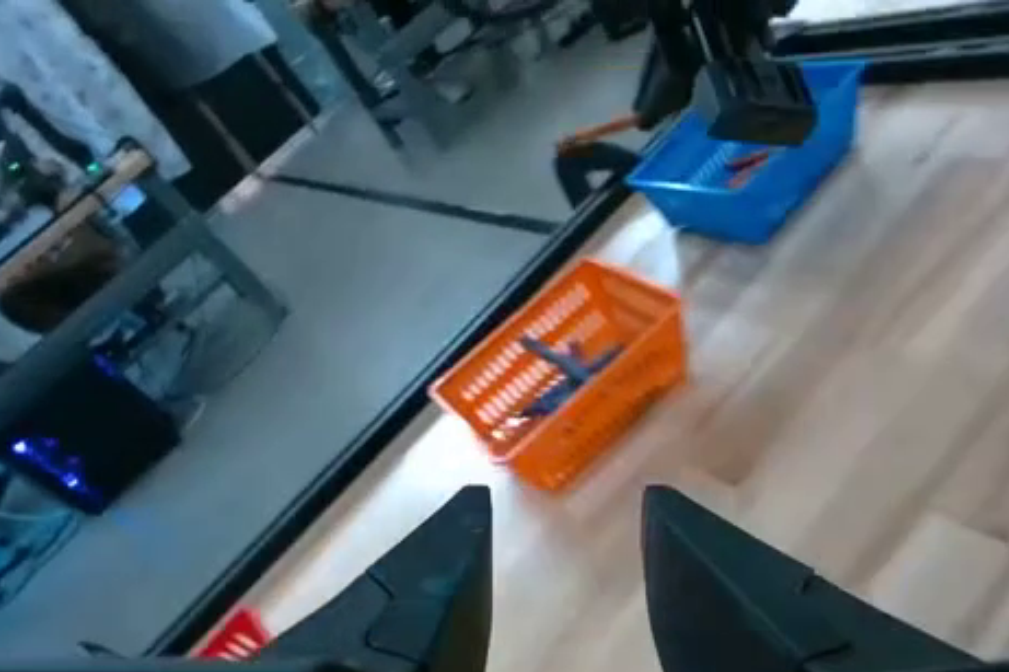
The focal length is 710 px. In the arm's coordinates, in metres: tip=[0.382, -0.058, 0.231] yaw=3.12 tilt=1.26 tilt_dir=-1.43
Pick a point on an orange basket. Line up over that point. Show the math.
Orange basket: pixel (600, 307)
Going straight down, the gripper lands: below the picture
Gap right in the picture: about -0.043 m
Gap up in the picture: about 0.372 m
Picture right, in the arm's axes = (cos(yaw), sin(yaw)) = (cos(3.12), sin(3.12)) = (-1.000, 0.022)
Picture up, in the arm's axes = (-sin(yaw), cos(yaw)) = (-0.022, -1.000)
Move = gap right * picture right + gap up * picture up = -0.043 * (-1.000, 0.022) + 0.372 * (-0.022, -1.000) = (0.035, -0.373) m
Target = tip + move = (0.382, -0.058) + (0.035, -0.373) = (0.417, -0.431) m
Distance to move = sqrt(0.035^2 + (-0.373)^2) = 0.375 m
Lined up before the move (within 0.02 m)? 0.375 >= 0.02, so no
